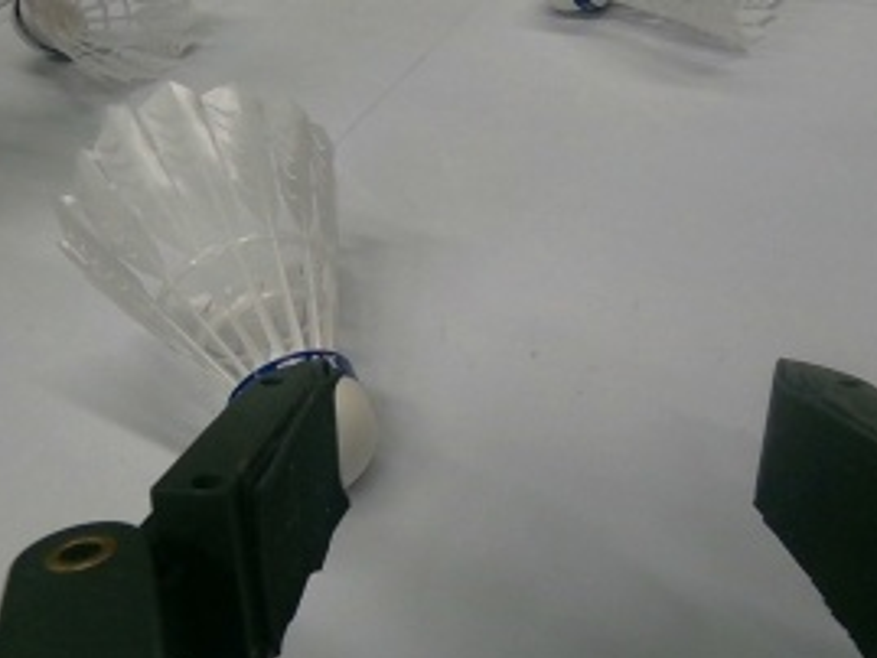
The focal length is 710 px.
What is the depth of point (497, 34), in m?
0.25
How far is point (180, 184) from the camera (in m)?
0.14
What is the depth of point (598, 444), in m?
0.14
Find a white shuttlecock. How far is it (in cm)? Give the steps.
Position in the image: (200, 206)
Edge pixels: (186, 354), (332, 166)
Span in the image = sqrt((332 - 186)^2 + (354 - 166)^2) = 238 px
True span: about 5.0 cm
Depth = focal length * true span / span in the image = 710 * 5.0 / 238 = 14.9 cm
